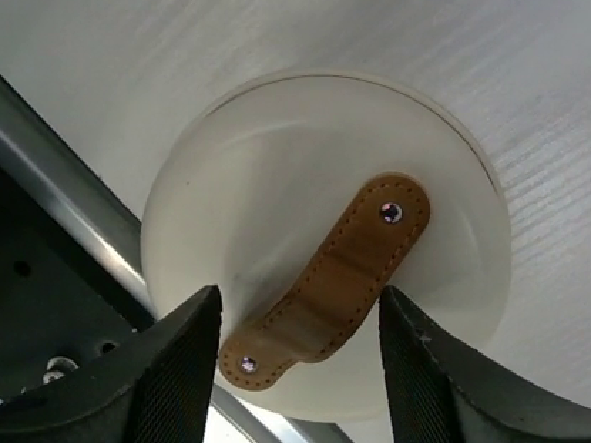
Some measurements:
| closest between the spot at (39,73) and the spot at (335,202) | the spot at (335,202) |
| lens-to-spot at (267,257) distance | 0.15 m |
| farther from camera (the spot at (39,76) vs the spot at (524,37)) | the spot at (39,76) |
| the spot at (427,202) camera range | 0.14 m |
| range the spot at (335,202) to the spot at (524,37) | 0.06 m |
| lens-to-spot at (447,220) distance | 0.14 m |
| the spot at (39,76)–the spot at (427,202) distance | 0.12 m |
